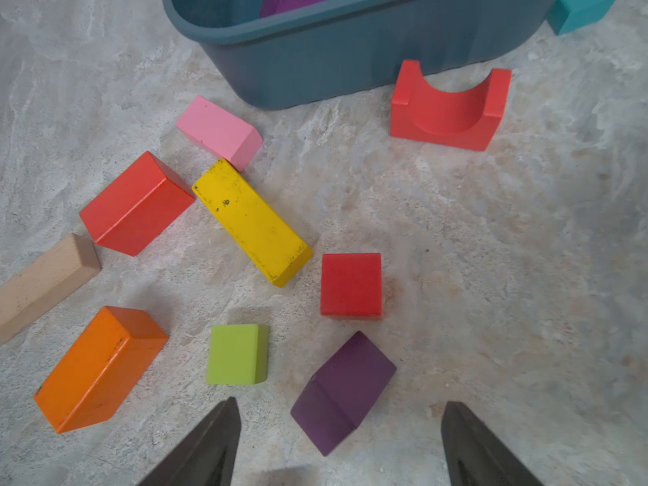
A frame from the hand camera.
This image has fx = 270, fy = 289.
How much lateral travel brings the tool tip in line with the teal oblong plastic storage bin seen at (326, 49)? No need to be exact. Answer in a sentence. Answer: The horizontal offset in the image from the tool tip to the teal oblong plastic storage bin seen at (326, 49) is 1 cm to the left.
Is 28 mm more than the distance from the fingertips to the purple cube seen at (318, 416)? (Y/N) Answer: N
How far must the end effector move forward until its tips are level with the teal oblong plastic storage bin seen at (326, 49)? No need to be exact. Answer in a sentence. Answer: Only counting the approach direction, the teal oblong plastic storage bin seen at (326, 49) is forward of the fingertip plane by 13 cm.
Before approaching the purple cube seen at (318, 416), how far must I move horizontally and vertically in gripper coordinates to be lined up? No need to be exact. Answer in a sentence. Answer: Aligning the claw with the purple cube seen at (318, 416) in the end effector's frame takes 1 cm to the left and 4 cm down.
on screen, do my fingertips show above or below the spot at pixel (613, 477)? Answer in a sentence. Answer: In the image, the fingertips are above the spot at pixel (613, 477).
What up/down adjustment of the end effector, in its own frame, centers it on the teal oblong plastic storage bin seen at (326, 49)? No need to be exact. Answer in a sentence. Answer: For the arm to point straight at the teal oblong plastic storage bin seen at (326, 49), its up/down shift in gripper coordinates is 12 cm up.
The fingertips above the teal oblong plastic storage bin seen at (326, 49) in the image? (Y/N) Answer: N.
